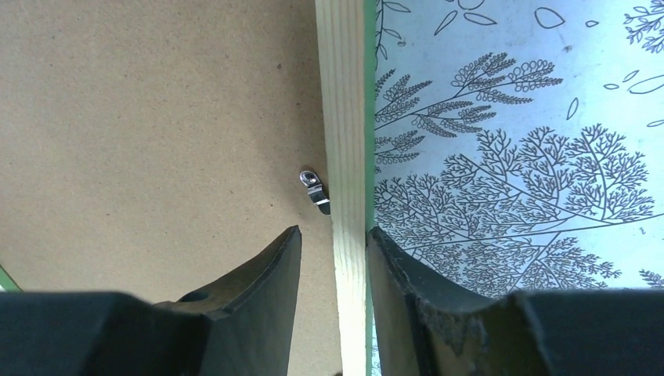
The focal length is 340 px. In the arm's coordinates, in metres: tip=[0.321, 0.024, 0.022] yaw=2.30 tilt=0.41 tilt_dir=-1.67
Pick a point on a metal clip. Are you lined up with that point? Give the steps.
Metal clip: at (315, 191)
Spot straight below the gripper: (338, 222)
Offset right in the image ≈ -0.013 m
Offset up in the image ≈ 0.011 m
Image right, in the arm's axes = (cos(yaw), sin(yaw)) = (cos(2.30), sin(2.30)) = (-0.666, 0.746)
Image up, in the arm's axes = (-sin(yaw), cos(yaw)) = (-0.746, -0.666)
Move = offset right × image right + offset up × image up = -0.013 × (-0.666, 0.746) + 0.011 × (-0.746, -0.666) = (0.000, -0.017) m
Target = tip + move = (0.321, 0.024) + (0.000, -0.017) = (0.321, 0.007) m
Length of the move = √(0.000² + (-0.017)²) = 0.017 m
Lined up (within 0.02 m)? 0.017 < 0.02, so yes
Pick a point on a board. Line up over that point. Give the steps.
Board: at (156, 117)
Spot straight below the gripper: (338, 222)
Offset right in the image ≈ -0.095 m
Offset up in the image ≈ 0.038 m
Image right, in the arm's axes = (cos(yaw), sin(yaw)) = (cos(2.30), sin(2.30)) = (-0.666, 0.746)
Image up, in the arm's axes = (-sin(yaw), cos(yaw)) = (-0.746, -0.666)
Move = offset right × image right + offset up × image up = -0.095 × (-0.666, 0.746) + 0.038 × (-0.746, -0.666) = (0.035, -0.096) m
Target = tip + move = (0.321, 0.024) + (0.035, -0.096) = (0.356, -0.072) m
Length of the move = √(0.035² + (-0.096)²) = 0.102 m
Lined up to begin with (within 0.02 m)? 0.102 ≥ 0.02, so no
